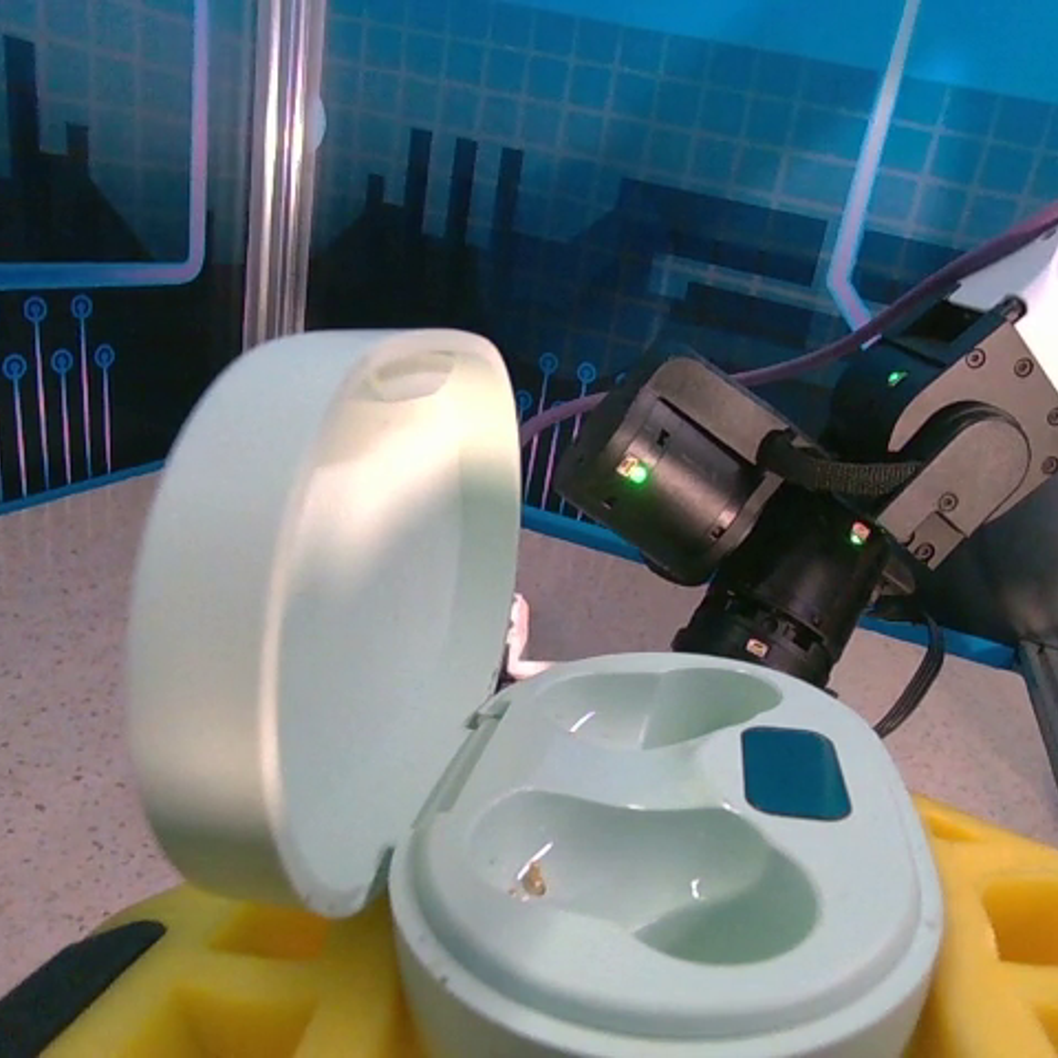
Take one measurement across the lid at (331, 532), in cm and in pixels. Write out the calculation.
Real span ≈ 3.6 cm
Edge pixels: (271, 897), (365, 332)
Span in the image = √((365 - 271)² + (897 - 332)²) = 573 px
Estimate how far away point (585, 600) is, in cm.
63.0
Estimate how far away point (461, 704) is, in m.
0.085
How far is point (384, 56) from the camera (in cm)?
72.6
